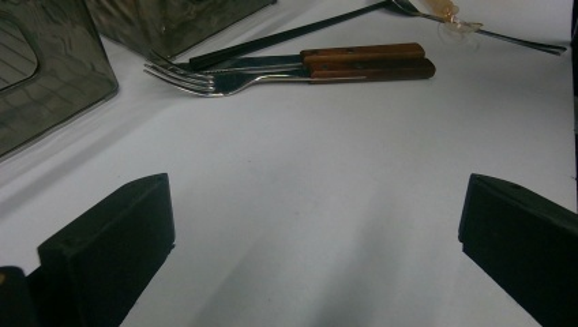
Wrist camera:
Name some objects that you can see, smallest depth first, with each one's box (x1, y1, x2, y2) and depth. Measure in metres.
transparent gray plastic container: [0, 0, 119, 157], 0.148 m
transparent gray plastic container: [86, 0, 277, 59], 0.195 m
thin metal utensil: [188, 0, 391, 71], 0.207 m
knife with wooden handle: [176, 42, 425, 74], 0.227 m

